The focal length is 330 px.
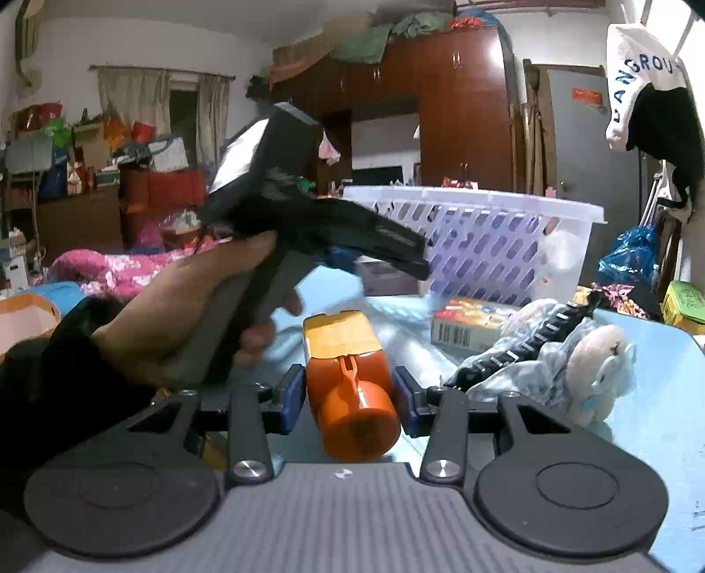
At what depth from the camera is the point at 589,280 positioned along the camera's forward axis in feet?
7.148

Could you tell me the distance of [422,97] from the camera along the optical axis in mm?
2392

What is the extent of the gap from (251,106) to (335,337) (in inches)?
174.95

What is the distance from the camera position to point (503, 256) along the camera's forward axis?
0.949 ft

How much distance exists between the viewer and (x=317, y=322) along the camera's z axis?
0.552 feet

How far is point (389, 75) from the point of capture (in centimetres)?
249.2

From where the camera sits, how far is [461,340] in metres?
0.268

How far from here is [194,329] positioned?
0.605 feet

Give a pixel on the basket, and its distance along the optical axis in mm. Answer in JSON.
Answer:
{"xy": [485, 238], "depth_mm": 293}

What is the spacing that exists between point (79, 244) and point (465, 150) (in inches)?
131.43

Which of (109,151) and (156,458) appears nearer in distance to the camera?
(156,458)

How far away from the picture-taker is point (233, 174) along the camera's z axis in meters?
0.192

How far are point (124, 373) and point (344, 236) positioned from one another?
173 millimetres

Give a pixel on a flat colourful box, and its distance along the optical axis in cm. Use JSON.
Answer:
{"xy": [467, 326], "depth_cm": 26.3}

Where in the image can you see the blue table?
(661, 397)

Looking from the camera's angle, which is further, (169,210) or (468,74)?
(169,210)

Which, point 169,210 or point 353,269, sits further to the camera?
point 169,210

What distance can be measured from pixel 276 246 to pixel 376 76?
311.0 centimetres

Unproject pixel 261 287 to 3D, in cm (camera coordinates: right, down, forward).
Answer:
(-5.6, -0.4, 20.7)

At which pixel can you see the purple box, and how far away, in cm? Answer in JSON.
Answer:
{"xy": [388, 278], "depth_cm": 31.2}

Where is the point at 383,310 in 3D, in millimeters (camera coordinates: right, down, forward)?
(38, 18, 365)
